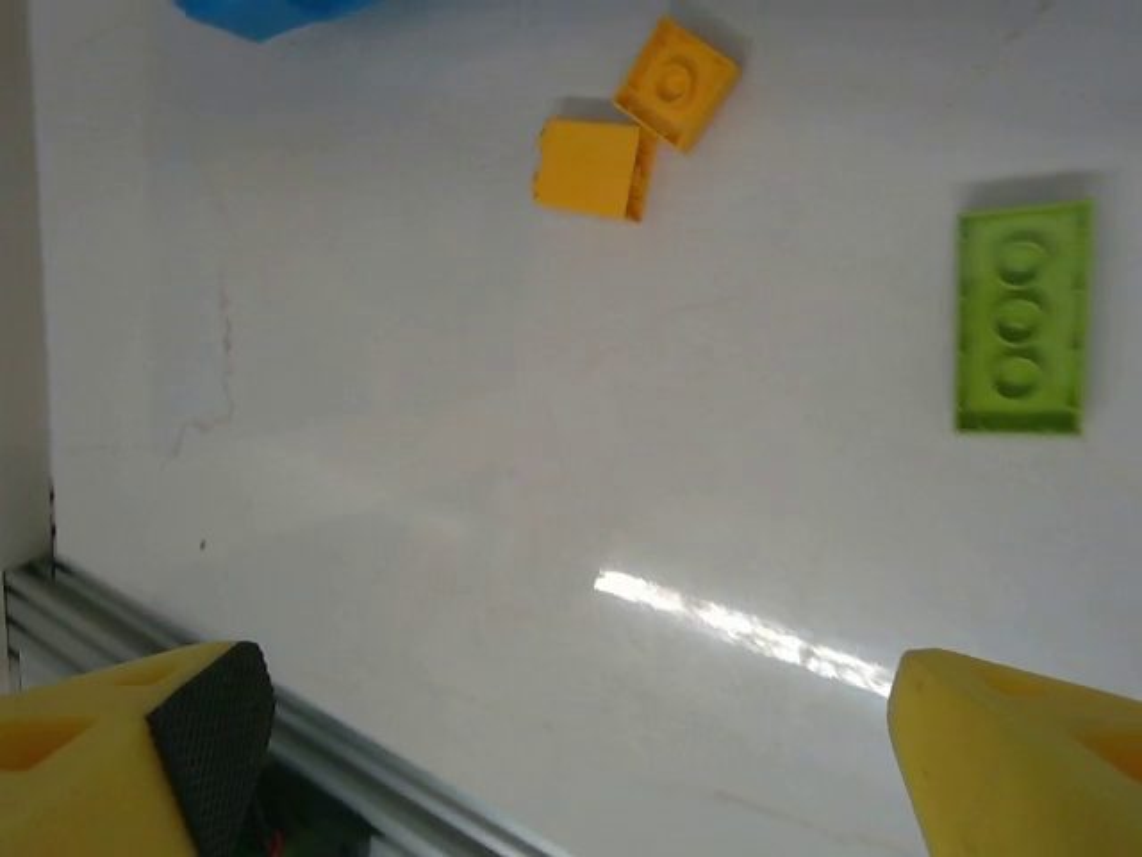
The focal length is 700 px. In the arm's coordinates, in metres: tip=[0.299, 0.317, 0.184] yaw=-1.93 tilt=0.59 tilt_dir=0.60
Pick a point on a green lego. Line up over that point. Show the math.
Green lego: pixel (1025, 257)
Where the gripper would land: (814, 468)
Error right in the image ~ 0.056 m
Error up in the image ~ 0.067 m
Image right, in the arm's axes = (cos(yaw), sin(yaw)) = (cos(-1.93), sin(-1.93)) = (-0.352, -0.936)
Image up, in the arm's axes = (-sin(yaw), cos(yaw)) = (0.936, -0.352)
Move = error right * image right + error up * image up = 0.056 * (-0.352, -0.936) + 0.067 * (0.936, -0.352) = (0.043, -0.076) m
New position = tip + move = (0.299, 0.317) + (0.043, -0.076) = (0.342, 0.241) m
Distance to move = sqrt(0.043**2 + (-0.076)**2) = 0.087 m
Lined up to begin with (within 0.02 m)? 0.087 >= 0.02, so no
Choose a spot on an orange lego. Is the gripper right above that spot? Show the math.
Orange lego: pixel (680, 79)
Where the gripper would land: (814, 468)
Error right in the image ~ -0.047 m
Error up in the image ~ 0.130 m
Image right, in the arm's axes = (cos(yaw), sin(yaw)) = (cos(-1.93), sin(-1.93)) = (-0.352, -0.936)
Image up, in the arm's axes = (-sin(yaw), cos(yaw)) = (0.936, -0.352)
Move = error right * image right + error up * image up = -0.047 * (-0.352, -0.936) + 0.130 * (0.936, -0.352) = (0.138, -0.002) m
New position = tip + move = (0.299, 0.317) + (0.138, -0.002) = (0.437, 0.315) m
Distance to move = sqrt(0.138**2 + (-0.002)**2) = 0.138 m
Lined up (within 0.02 m)? 0.138 >= 0.02, so no
